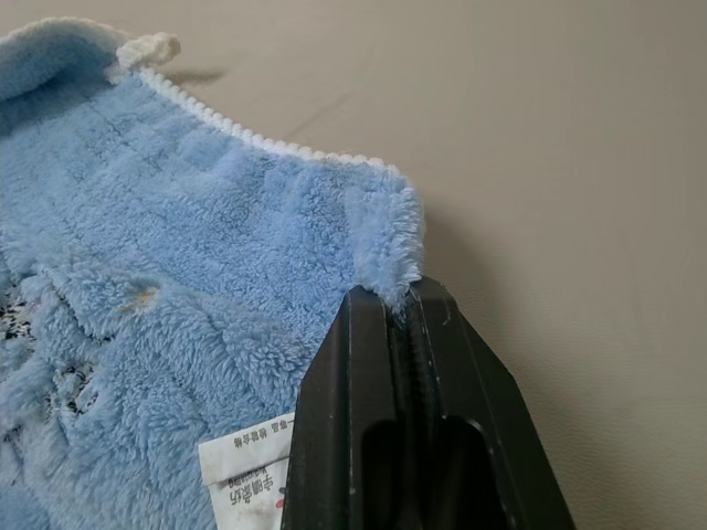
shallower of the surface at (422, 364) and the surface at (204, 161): the surface at (422, 364)
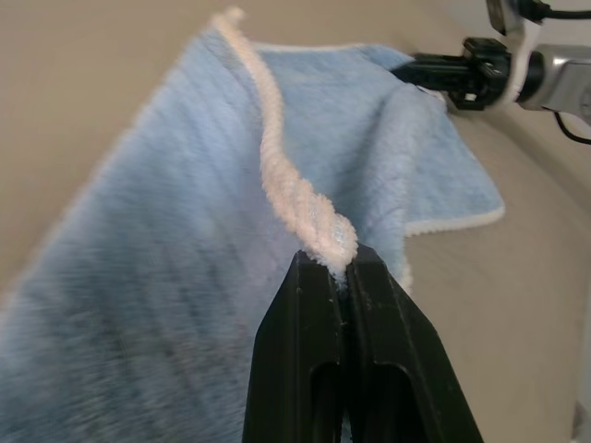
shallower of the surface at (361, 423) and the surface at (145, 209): the surface at (361, 423)
